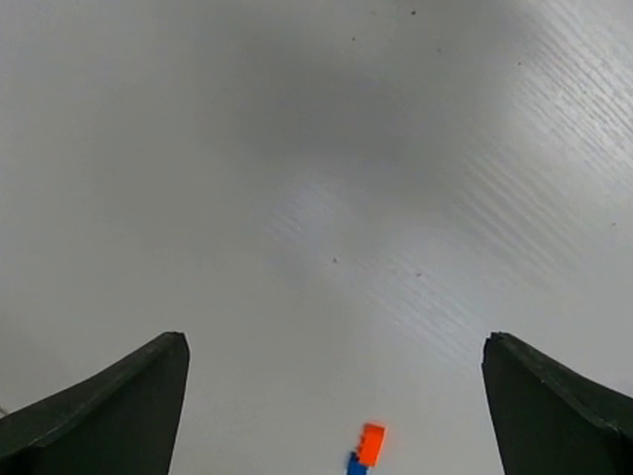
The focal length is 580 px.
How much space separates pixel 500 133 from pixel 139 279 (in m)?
0.199

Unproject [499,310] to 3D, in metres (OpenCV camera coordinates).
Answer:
(0.089, 0.036, 0.277)

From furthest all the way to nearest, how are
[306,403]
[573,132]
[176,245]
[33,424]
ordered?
[306,403]
[176,245]
[573,132]
[33,424]

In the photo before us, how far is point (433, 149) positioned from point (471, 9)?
5.8 centimetres

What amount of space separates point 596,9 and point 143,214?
0.733 ft

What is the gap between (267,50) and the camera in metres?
0.253

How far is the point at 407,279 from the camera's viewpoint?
0.281 metres

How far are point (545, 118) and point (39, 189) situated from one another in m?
0.249

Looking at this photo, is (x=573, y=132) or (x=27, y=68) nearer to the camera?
(x=573, y=132)

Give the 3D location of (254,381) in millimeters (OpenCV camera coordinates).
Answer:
(-35, 81, 326)

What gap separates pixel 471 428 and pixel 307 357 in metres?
0.097

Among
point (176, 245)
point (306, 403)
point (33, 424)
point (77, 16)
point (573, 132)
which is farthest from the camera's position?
point (306, 403)

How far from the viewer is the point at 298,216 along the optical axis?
0.281 metres

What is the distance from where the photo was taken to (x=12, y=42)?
0.277 metres

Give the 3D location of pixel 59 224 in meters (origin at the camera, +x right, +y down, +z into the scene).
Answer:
(-0.135, -0.006, 0.313)

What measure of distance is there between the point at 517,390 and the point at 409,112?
0.157 metres

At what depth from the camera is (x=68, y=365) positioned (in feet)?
1.154

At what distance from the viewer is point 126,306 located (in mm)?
324

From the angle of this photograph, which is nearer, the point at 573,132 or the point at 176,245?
the point at 573,132

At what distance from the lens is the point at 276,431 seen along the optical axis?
0.338m

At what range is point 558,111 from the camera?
23.7cm

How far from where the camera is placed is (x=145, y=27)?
0.261 m

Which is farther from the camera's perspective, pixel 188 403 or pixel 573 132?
pixel 188 403
